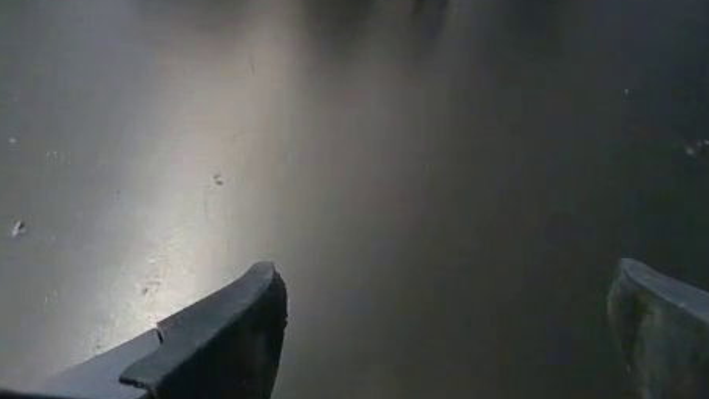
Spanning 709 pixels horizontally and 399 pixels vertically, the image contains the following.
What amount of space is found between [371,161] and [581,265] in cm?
11.6

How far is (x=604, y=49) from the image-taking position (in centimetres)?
28.2

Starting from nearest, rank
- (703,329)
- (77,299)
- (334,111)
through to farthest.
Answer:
(703,329)
(77,299)
(334,111)

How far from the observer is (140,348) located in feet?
0.231

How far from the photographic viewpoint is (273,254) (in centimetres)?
22.4

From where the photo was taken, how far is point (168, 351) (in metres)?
0.069

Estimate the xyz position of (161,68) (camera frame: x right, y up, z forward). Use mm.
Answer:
(-89, 61, 244)

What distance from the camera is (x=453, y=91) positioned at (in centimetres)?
26.1

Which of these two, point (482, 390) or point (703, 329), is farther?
point (482, 390)

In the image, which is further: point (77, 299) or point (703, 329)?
point (77, 299)

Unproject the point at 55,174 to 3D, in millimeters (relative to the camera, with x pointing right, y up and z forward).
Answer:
(-125, 10, 223)

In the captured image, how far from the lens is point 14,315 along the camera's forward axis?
0.673ft

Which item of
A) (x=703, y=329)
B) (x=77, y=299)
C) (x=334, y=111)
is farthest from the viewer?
(x=334, y=111)

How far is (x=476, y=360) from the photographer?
0.728ft

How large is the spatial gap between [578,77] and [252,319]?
0.252m

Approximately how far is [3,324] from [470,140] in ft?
0.699

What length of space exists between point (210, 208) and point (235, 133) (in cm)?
3.7

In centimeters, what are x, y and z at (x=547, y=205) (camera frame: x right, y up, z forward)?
(9.8, -0.3, 24.9)

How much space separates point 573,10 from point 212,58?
8.09 inches

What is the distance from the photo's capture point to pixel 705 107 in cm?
28.0

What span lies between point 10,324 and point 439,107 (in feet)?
0.674

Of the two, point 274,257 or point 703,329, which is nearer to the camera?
point 703,329

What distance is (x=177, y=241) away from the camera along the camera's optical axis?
0.726ft
